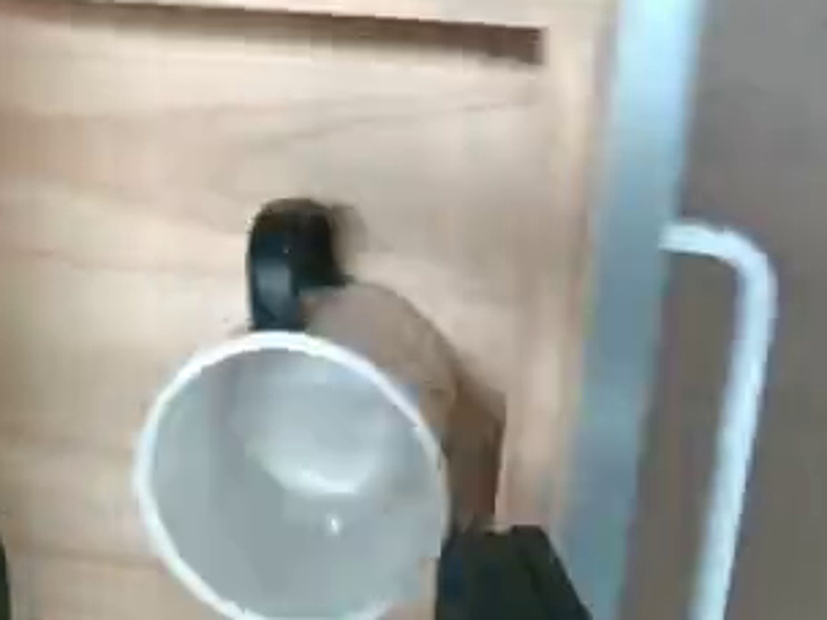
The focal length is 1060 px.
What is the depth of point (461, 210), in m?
0.37
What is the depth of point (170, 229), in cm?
39.4
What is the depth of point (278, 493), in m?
0.38
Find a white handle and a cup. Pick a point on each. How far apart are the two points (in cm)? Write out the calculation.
White handle: at (719, 496), depth ≈ 29.0 cm
Cup: at (292, 479), depth ≈ 38.2 cm
Difference across the image ≈ 12.0 cm
Depth difference = 38.2 - 29.0 = 9.2 cm
Distance = √(difference across the image² + depth difference²) = √(12.0² + 9.2²) = 15.1 cm
